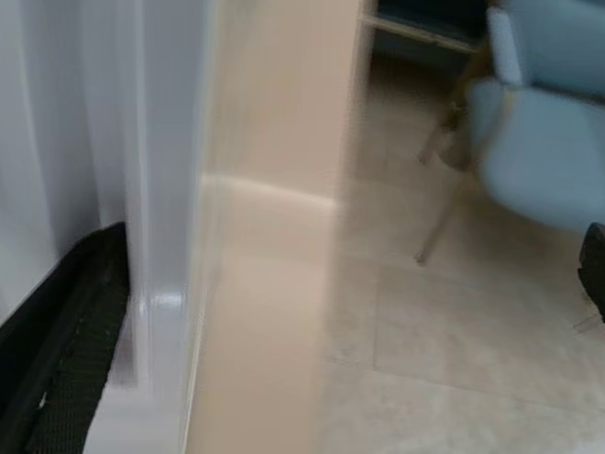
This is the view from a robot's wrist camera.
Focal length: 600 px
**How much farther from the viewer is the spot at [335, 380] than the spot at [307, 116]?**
0.79 m.

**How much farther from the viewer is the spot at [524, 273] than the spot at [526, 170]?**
0.35 m.

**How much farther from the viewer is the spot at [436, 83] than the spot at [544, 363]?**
0.72 m.

